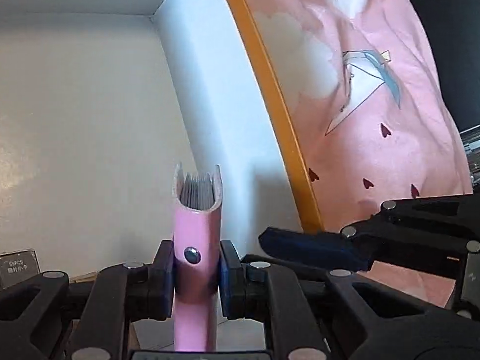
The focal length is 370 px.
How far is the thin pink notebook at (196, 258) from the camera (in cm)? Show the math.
Physical size ~ 1.5 cm
Endpoints: (174, 258), (219, 259)
Size in pixels = sqrt((219 - 174)**2 + (259 - 258)**2) = 45 px
Depth = focal length * physical size / size in pixels = 370 * 1.5 / 45 = 12.3 cm
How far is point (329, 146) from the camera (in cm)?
38.1
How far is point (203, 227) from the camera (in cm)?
11.7
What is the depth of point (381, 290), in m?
0.078
